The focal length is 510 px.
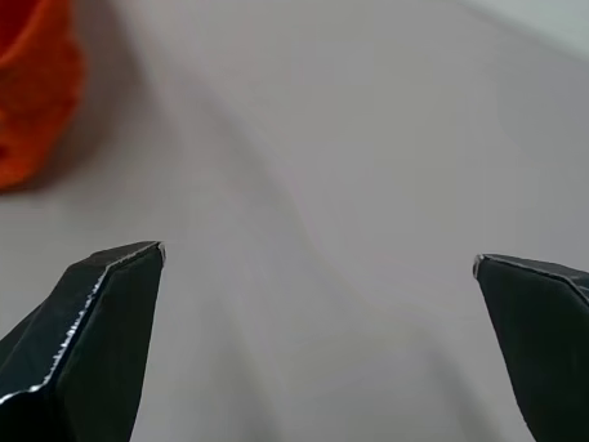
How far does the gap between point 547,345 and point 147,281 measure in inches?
2.62

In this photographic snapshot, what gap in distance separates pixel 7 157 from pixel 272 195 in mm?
107

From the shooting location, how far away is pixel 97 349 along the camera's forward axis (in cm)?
6.5

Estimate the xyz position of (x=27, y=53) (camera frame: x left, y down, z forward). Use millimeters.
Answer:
(94, -59, 176)

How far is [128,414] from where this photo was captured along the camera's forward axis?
0.247ft

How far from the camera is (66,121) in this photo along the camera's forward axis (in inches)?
8.18

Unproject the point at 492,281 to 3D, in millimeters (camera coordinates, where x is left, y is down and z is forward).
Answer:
(-38, 11, 97)

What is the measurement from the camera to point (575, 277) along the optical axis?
0.07m

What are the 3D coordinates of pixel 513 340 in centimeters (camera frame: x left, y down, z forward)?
(-3.8, 2.1, 8.9)

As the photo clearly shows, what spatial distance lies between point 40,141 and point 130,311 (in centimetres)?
15.0

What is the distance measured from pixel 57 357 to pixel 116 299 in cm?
1.5

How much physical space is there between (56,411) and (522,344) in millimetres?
72

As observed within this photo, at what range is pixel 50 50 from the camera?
0.19 meters

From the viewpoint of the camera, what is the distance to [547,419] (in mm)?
77

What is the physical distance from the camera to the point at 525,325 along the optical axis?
3.33 inches

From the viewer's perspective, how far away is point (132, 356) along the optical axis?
79mm

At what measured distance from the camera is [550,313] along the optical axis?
0.252 ft
